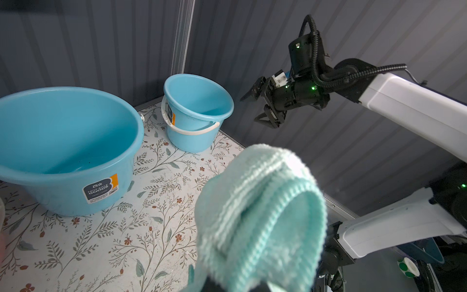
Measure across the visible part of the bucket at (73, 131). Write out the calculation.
True size ≈ 23.9 cm
Edges: (71, 87), (71, 215)
Apparent size = 215 - 87 = 128 px
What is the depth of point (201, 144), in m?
0.552
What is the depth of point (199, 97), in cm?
59.6
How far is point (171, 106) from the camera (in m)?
0.468
